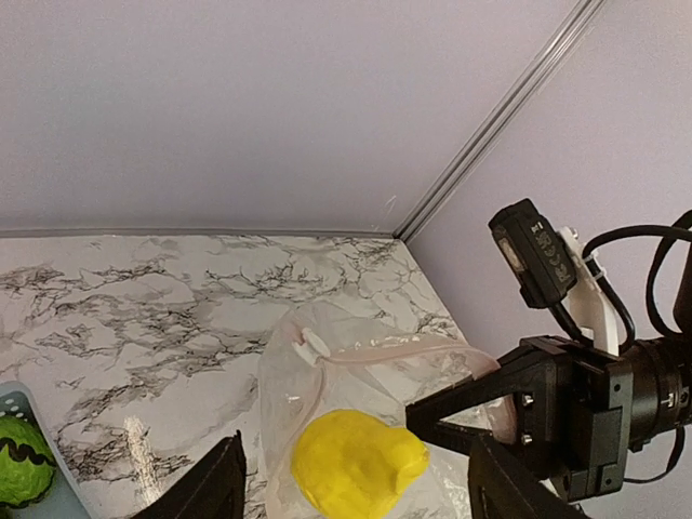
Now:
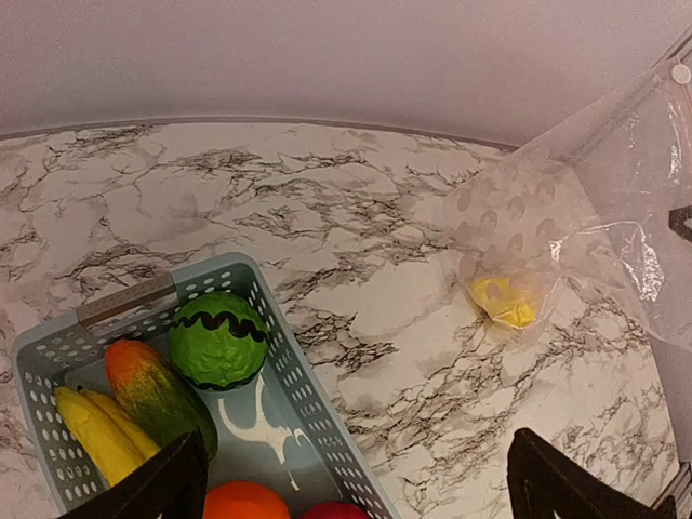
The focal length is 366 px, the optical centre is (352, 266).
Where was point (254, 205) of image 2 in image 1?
[54, 325]
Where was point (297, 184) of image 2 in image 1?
[95, 300]
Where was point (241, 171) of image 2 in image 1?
[44, 289]
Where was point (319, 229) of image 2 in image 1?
[113, 346]
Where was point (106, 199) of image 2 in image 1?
out of view
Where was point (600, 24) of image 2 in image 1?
[409, 97]
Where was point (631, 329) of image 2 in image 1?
hidden
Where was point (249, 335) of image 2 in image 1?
[27, 459]
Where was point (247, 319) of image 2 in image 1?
[25, 444]
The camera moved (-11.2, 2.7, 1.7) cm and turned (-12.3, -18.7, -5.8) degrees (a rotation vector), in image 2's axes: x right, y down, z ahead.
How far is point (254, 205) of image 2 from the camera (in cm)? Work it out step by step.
Match in image 1: (54, 325)
Lens distortion: too large to triangulate
Depth by eye ≈ 39.5 cm
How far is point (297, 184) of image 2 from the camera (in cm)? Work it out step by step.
Match in image 1: (95, 300)
Lens distortion: too large to triangulate
Depth by eye ≈ 42.8 cm
